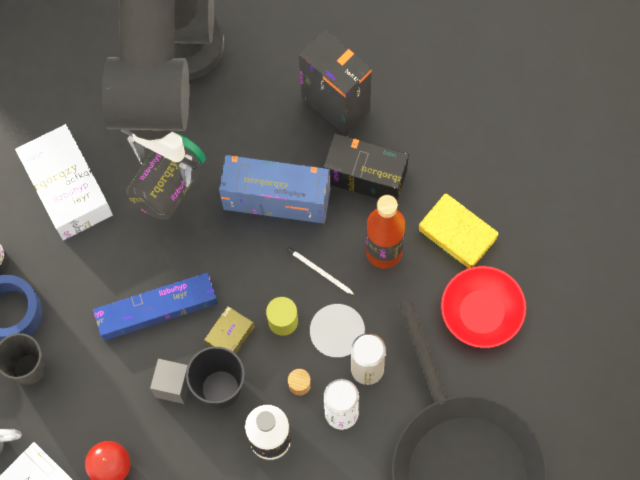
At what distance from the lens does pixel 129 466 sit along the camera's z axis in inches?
95.29

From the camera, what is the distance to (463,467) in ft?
7.999

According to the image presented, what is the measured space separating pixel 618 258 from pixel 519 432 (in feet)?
1.125

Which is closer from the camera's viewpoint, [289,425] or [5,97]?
[289,425]

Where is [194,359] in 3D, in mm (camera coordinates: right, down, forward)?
(-195, 185, 2401)

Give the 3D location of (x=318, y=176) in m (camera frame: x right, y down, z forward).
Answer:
(-0.002, -0.102, 2.494)

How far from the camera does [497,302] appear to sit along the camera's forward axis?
2.520 metres

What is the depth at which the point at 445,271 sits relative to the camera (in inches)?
100.09

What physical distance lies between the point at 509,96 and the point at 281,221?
0.446 meters

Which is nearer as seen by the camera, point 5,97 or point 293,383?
point 293,383

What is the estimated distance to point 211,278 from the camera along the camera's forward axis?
100.25 inches

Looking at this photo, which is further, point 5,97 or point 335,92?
point 5,97

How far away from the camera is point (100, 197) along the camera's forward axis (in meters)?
2.525

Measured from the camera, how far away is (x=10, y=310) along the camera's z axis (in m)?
2.536

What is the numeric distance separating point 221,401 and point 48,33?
75.4cm

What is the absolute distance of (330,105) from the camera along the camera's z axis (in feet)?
8.378

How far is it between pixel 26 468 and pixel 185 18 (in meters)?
0.753
